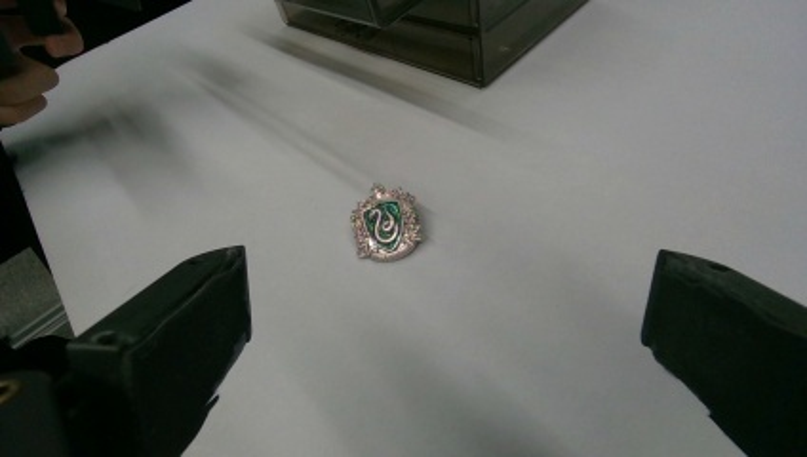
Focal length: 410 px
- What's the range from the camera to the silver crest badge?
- ~0.198 meters
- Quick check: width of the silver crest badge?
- ~0.033 meters
